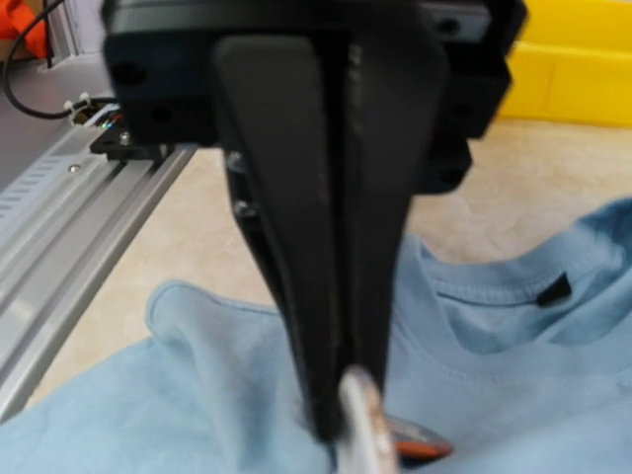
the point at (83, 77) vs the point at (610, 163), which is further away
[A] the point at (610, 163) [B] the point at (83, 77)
B
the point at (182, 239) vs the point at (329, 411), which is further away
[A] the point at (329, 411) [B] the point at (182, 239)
B
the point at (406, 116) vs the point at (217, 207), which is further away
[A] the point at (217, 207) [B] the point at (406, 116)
A
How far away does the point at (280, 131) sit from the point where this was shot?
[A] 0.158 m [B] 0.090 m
B
